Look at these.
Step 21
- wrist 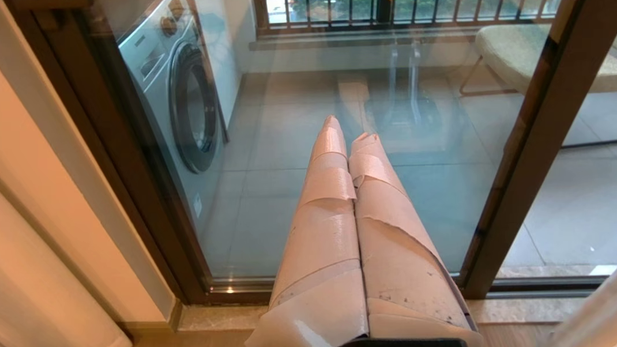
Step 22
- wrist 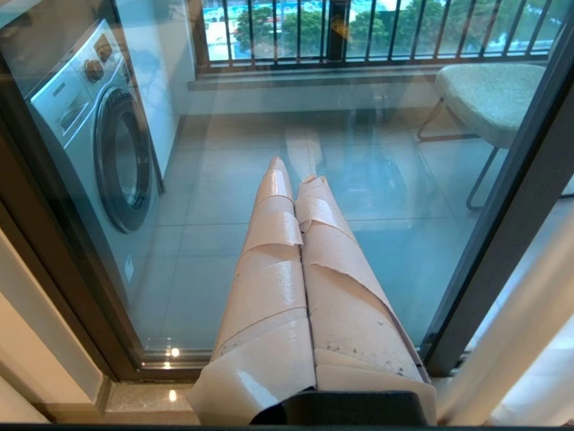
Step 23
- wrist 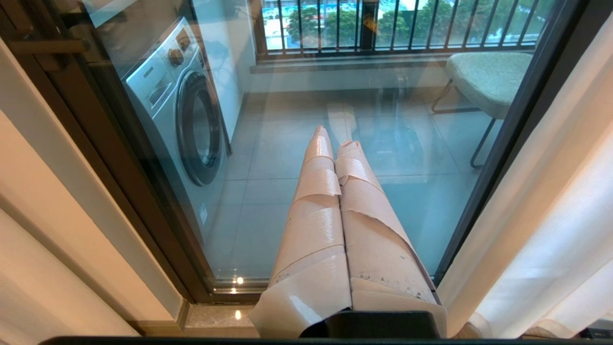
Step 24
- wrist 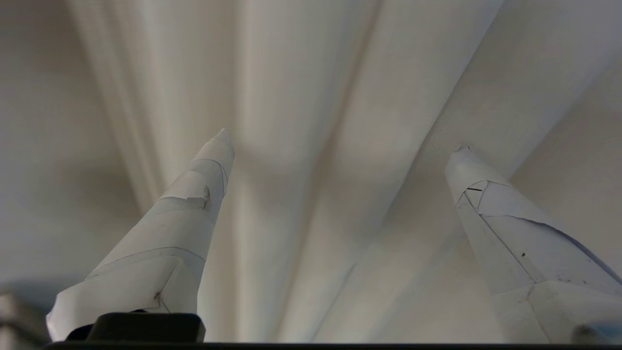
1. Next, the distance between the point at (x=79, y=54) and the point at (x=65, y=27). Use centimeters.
The point at (x=65, y=27) lies at a distance from the point at (x=79, y=54) of about 3.8 cm.
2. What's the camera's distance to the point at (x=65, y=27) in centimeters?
Measured from the camera, the point at (x=65, y=27) is 45.5 cm away.
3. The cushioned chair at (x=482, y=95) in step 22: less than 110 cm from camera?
yes
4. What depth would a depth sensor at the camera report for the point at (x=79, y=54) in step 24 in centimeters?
The distance from the camera to the point at (x=79, y=54) in step 24 is 47.4 cm.
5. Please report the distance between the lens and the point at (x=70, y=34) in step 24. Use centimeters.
The camera is separated from the point at (x=70, y=34) in step 24 by 45.7 cm.
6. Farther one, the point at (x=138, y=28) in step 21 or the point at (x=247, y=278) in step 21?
Comparing the point at (x=138, y=28) in step 21 with the point at (x=247, y=278) in step 21, the object at greater depth is the point at (x=247, y=278) in step 21.
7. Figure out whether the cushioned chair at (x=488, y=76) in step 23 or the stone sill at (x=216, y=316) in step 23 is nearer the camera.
Comparing the stone sill at (x=216, y=316) in step 23 with the cushioned chair at (x=488, y=76) in step 23, the nearer to the camera is the cushioned chair.
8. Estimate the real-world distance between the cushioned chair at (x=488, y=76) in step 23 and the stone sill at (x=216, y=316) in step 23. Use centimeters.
The vector from the cushioned chair at (x=488, y=76) in step 23 to the stone sill at (x=216, y=316) in step 23 has a length of 110.8 cm.
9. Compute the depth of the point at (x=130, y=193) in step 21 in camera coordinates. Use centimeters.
From where the picture was taken, the point at (x=130, y=193) in step 21 is about 87.4 cm away.
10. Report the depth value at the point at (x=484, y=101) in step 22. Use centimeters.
Measured from the camera, the point at (x=484, y=101) in step 22 is 64.3 cm away.
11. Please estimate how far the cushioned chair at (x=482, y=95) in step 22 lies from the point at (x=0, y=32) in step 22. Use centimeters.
The real-world distance between the cushioned chair at (x=482, y=95) in step 22 and the point at (x=0, y=32) in step 22 is approximately 72.3 cm.
